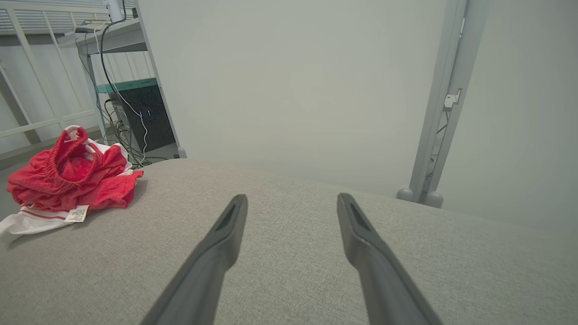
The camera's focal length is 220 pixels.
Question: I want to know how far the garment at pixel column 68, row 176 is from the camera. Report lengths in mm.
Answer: About 323 mm from the camera.

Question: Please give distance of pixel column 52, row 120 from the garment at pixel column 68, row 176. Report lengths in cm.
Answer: About 247.7 cm.

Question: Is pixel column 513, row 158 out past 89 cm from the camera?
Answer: No

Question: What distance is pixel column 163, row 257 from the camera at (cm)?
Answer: It's 26.3 cm away.

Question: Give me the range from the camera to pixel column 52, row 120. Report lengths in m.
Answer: Close to 1.933 m.

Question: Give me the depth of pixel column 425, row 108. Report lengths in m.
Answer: Maybe 0.510 m.

